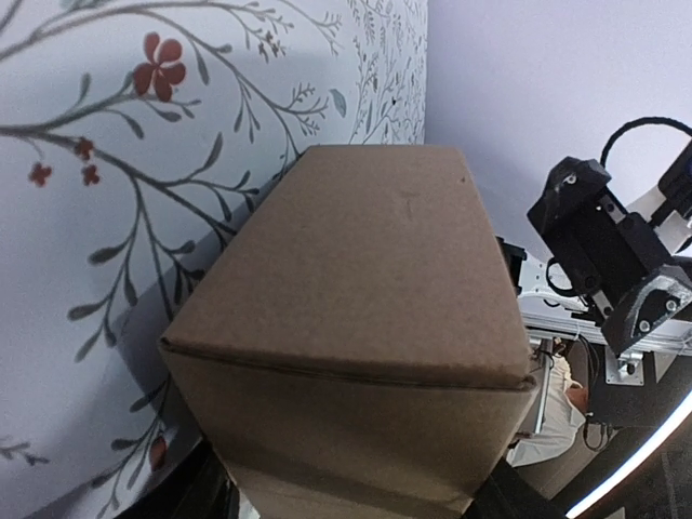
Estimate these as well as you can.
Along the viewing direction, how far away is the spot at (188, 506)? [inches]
2.3 in
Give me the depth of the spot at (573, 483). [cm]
294.7 cm
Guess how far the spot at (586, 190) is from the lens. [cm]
20.3 cm
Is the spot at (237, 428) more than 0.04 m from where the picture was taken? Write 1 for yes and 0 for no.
1
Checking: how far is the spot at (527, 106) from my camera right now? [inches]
20.2 in
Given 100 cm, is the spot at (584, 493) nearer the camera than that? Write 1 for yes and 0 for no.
0
